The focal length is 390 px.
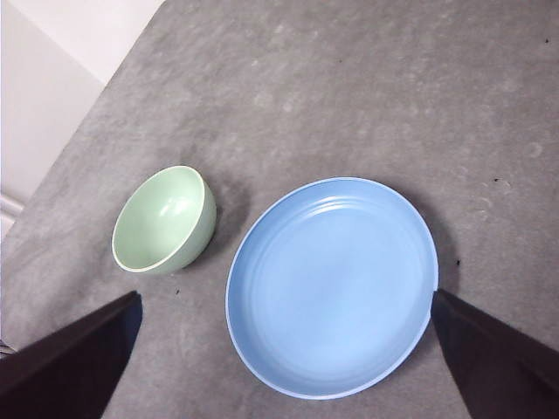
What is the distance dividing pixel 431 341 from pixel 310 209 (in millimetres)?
165

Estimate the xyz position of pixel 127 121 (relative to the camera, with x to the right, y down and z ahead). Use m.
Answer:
(-0.286, -0.157, 0.715)

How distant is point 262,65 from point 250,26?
119 millimetres

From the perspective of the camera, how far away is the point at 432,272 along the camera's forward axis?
0.30 metres

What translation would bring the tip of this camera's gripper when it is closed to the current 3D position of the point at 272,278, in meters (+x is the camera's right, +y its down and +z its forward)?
(-0.014, 0.039, 0.266)

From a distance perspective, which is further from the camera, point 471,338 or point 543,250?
point 543,250

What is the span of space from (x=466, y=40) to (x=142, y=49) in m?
0.67

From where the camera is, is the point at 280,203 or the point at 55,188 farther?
the point at 55,188

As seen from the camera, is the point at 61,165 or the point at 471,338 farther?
the point at 61,165

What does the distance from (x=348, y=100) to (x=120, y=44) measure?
3.965 ft

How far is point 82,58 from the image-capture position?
146.7cm

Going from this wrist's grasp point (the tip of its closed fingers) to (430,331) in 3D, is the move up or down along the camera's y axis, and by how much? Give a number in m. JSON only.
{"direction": "down", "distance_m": 0.066}

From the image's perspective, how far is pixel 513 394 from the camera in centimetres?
8.5

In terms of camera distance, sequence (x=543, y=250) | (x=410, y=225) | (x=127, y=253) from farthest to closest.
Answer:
(x=127, y=253)
(x=410, y=225)
(x=543, y=250)

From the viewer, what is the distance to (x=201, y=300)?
0.43 meters

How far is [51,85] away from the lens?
1.43 meters

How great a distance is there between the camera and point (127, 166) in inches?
25.31

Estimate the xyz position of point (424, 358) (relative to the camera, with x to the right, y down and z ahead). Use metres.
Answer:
(0.104, 0.113, 0.299)

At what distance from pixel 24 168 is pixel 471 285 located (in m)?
1.53

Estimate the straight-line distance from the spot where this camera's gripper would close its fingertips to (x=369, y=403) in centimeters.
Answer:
22.5

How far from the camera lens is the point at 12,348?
21.75 inches

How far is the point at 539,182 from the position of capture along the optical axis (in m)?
0.32

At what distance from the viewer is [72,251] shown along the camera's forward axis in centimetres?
59.9

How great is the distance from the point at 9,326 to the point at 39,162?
1026 millimetres

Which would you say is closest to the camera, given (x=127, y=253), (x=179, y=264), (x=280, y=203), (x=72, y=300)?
(x=280, y=203)

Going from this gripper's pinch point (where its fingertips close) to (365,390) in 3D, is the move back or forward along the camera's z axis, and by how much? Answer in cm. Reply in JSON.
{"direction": "forward", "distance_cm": 18.5}

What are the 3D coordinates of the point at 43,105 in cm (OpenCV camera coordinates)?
(-86.9, -37.0, 141.4)
